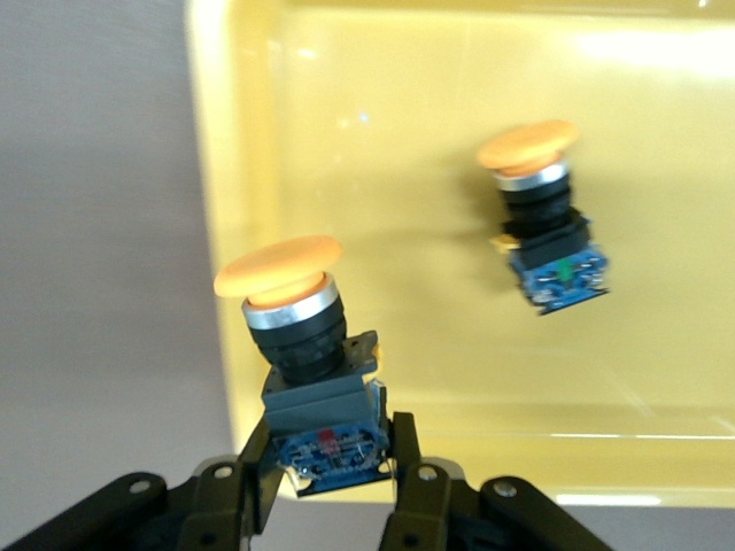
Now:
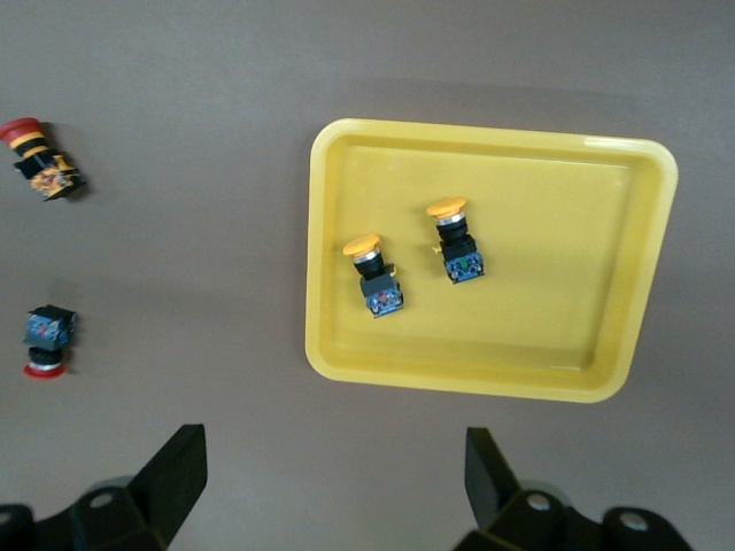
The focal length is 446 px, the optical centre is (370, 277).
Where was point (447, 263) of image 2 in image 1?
[528, 274]
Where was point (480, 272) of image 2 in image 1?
[599, 287]
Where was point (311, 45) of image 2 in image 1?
out of view
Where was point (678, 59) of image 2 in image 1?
out of view
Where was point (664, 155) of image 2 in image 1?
out of view
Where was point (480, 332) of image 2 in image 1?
[571, 390]
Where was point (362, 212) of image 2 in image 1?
[333, 169]
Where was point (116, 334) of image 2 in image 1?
out of view
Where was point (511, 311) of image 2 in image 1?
[633, 351]
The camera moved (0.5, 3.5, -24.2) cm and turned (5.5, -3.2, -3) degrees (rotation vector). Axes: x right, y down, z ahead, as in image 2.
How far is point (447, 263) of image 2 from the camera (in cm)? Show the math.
Same point in image 1: (528, 274)
Lens distortion: small
Corrected for the turn = (528, 274) rotated by (-5.5, 3.2, 3) degrees = (556, 326)
Shift in x = 556 − 447 = 109 px
Pixels from centre = 556 − 370 = 186 px
Depth = (focal length × move right − pixels from centre × move ahead) ÷ shift = (446 × 0.5 − 186 × (-24.2)) ÷ 109 = (223 − (-4501.2)) ÷ 109 = 4724.2 ÷ 109 = 43.3 cm
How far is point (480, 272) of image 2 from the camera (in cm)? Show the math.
Same point in image 1: (599, 287)
Lens distortion: small
Corrected for the turn = (599, 287) rotated by (-5.5, 3.2, 3) degrees = (631, 344)
Shift in x = 631 − 480 = 151 px
Pixels from centre = 631 − 370 = 261 px
Depth = (focal length × move right − pixels from centre × move ahead) ÷ shift = (446 × 0.5 − 261 × (-24.2)) ÷ 151 = (223 − (-6316.2)) ÷ 151 = 6539.2 ÷ 151 = 43.3 cm
